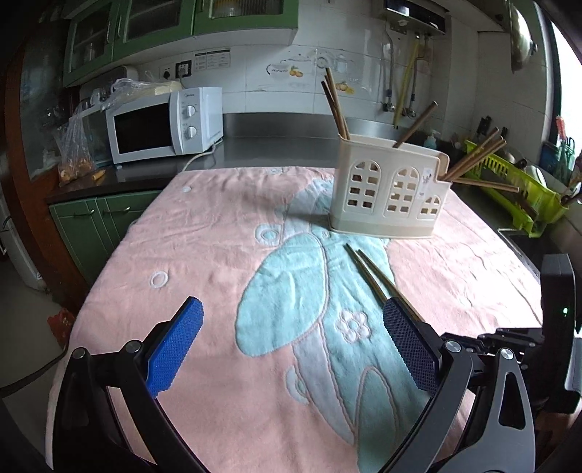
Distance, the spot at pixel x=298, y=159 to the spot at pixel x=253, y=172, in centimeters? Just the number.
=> 20.3
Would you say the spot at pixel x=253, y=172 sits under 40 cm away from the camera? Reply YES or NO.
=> NO
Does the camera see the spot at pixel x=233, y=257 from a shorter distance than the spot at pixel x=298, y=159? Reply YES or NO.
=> YES
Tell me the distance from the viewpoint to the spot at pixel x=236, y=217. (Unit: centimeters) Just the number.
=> 36.3
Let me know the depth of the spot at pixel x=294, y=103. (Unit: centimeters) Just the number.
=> 94.0
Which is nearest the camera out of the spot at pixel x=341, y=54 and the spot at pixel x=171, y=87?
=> spot at pixel x=171, y=87
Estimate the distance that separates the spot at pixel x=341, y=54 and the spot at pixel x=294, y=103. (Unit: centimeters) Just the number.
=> 35.1
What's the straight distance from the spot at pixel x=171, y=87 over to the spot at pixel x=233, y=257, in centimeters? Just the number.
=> 86.3
